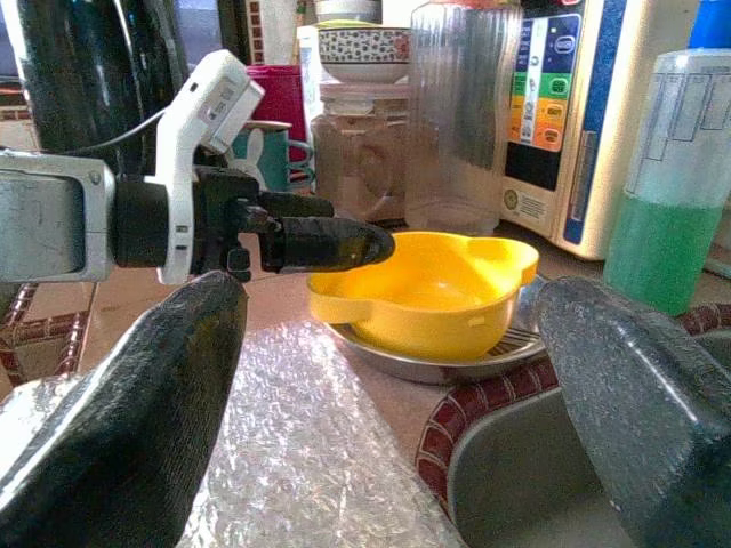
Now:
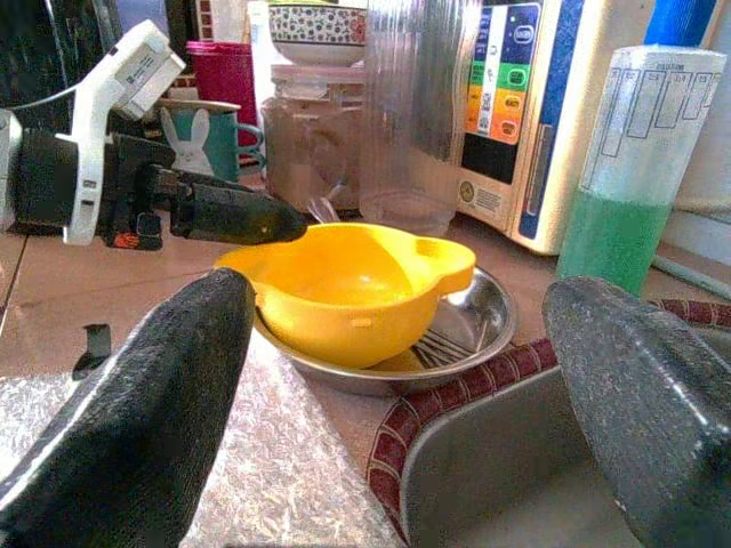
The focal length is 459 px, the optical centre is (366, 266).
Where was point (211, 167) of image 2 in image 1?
[265, 182]
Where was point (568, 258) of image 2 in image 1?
[614, 263]
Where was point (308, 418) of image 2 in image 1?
[361, 411]
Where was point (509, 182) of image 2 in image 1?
[554, 188]
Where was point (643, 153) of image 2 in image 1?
[690, 156]
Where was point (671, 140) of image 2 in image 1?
[719, 142]
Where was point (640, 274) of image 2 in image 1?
[690, 279]
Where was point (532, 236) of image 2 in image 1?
[577, 242]
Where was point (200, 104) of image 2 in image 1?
[254, 124]
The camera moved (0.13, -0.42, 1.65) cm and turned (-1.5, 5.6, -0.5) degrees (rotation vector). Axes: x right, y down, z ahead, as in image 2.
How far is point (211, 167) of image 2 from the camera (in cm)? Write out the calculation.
Match in image 1: (265, 182)
Lens distortion: small
Corrected for the turn = (265, 182) rotated by (1.5, -5.6, 0.5) degrees = (217, 166)
Parallax in x = 217 − 211 = 6 px, too small to triangulate
Estimated depth ≈ 48.2 cm
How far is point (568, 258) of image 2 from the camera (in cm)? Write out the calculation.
Match in image 1: (614, 263)
Lens distortion: small
Corrected for the turn = (614, 263) rotated by (1.5, -5.6, 0.5) degrees = (559, 253)
Parallax in x = 559 − 568 = -9 px, too small to triangulate
Estimated depth ≈ 33.8 cm
